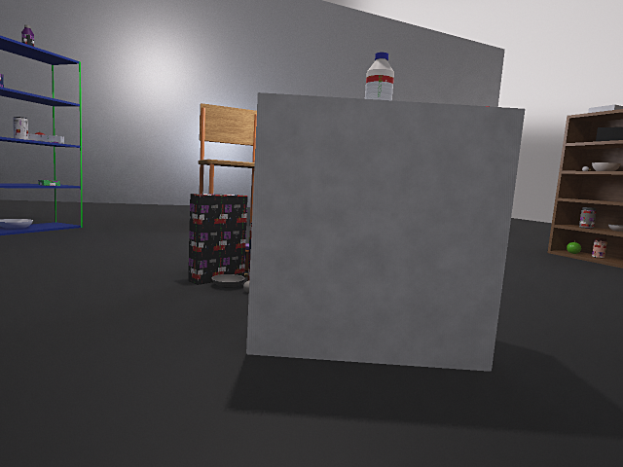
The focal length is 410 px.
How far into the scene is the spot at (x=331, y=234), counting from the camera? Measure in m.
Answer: roughly 0.82 meters
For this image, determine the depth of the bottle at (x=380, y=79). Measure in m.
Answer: roughly 0.90 meters
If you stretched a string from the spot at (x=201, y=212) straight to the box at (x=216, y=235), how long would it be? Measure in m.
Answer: roughly 0.10 meters
